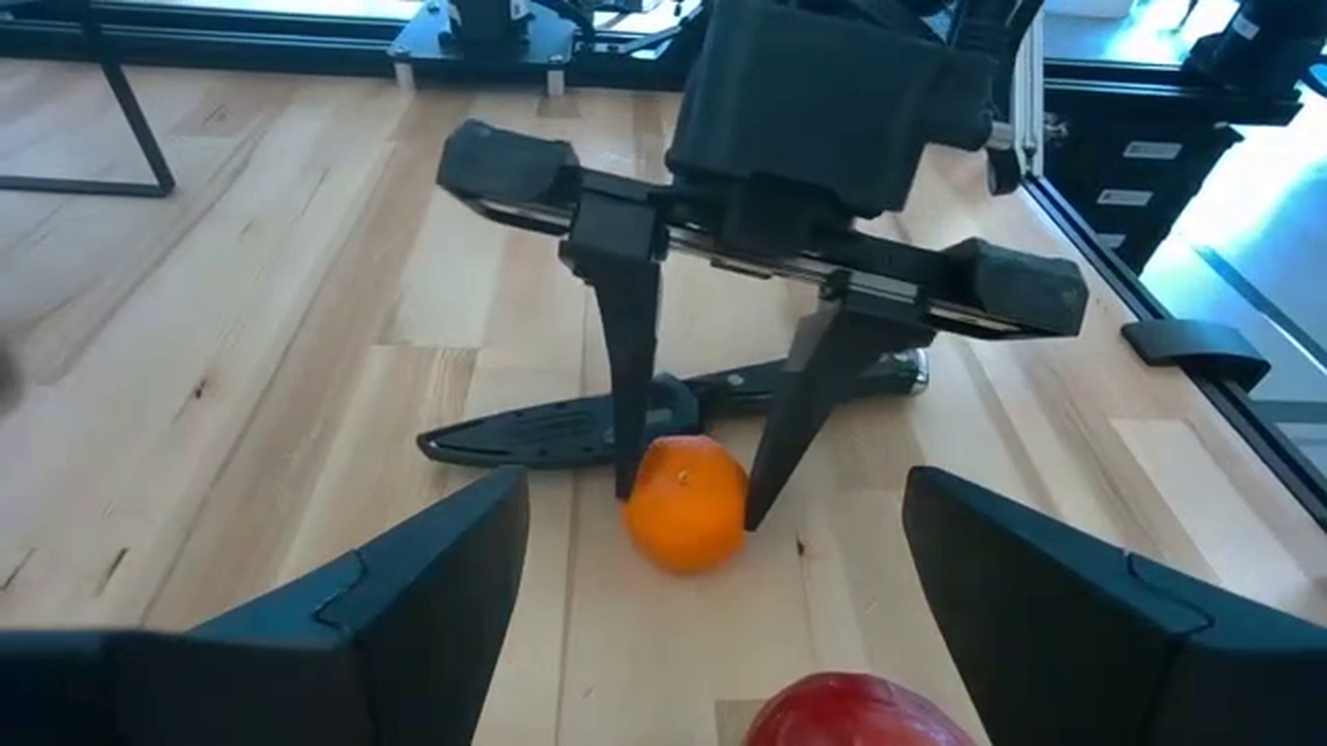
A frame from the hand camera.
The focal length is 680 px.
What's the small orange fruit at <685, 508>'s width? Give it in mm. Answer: 36mm
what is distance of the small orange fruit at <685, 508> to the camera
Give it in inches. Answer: 7.8in
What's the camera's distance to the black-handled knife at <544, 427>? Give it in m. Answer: 0.238m
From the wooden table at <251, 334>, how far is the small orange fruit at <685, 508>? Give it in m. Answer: 0.206m
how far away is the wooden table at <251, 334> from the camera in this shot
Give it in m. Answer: 0.281m
